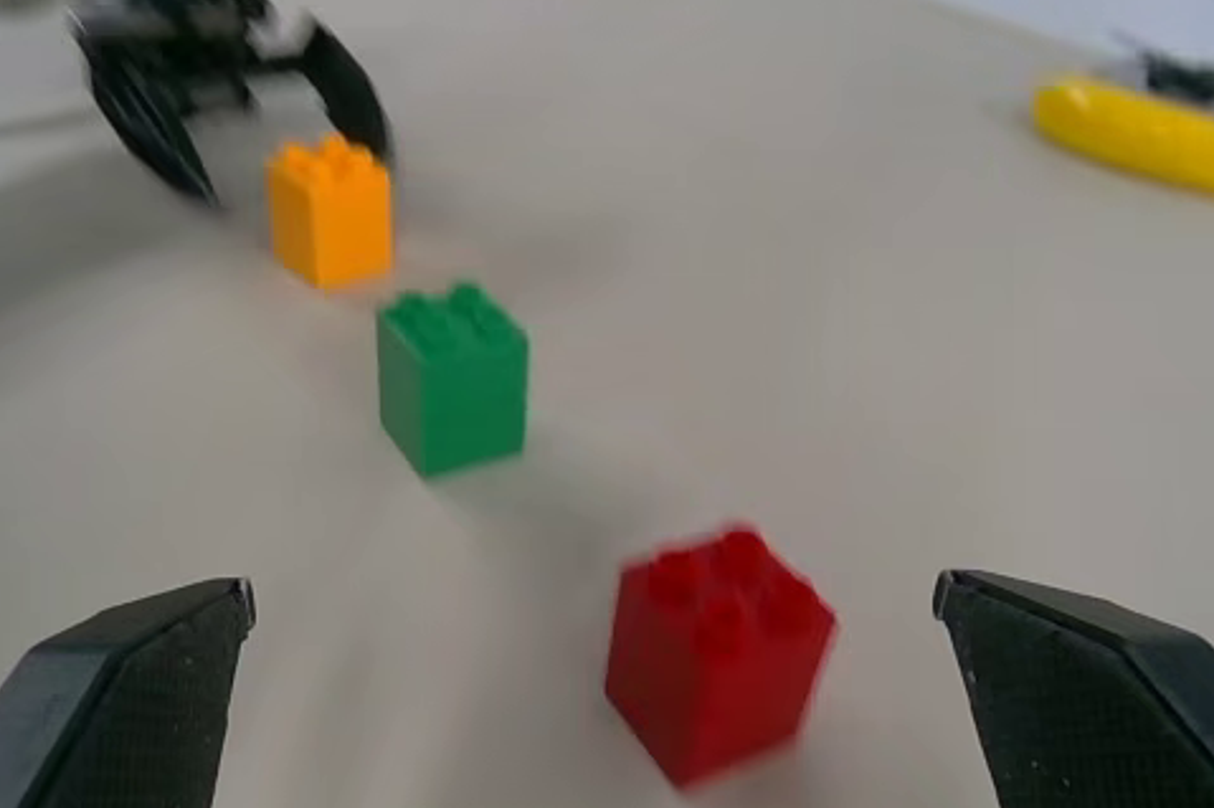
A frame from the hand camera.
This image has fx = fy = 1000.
From the camera's view, relative to the small red studded plastic cube located at (x=723, y=634), the orange cube located at (x=328, y=191) is on the left.
Toward the small red studded plastic cube located at (x=723, y=634), the orange cube located at (x=328, y=191) must move in the image in this vertical direction: down.
toward the small red studded plastic cube located at (x=723, y=634), the camera-relative depth direction for the orange cube located at (x=328, y=191): closer
